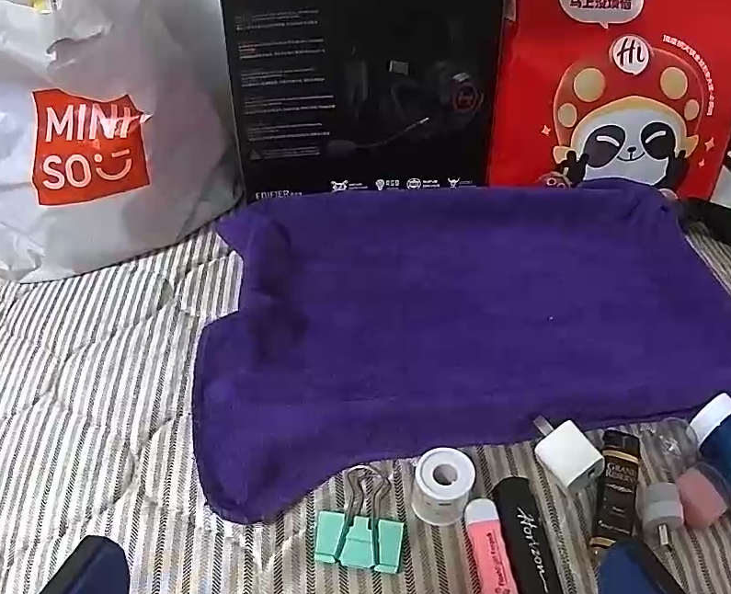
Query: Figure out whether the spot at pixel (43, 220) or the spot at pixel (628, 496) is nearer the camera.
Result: the spot at pixel (628, 496)
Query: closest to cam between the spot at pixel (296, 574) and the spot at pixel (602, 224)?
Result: the spot at pixel (296, 574)
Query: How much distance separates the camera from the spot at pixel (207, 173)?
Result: 44.1 cm
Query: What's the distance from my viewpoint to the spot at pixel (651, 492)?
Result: 25.5 cm
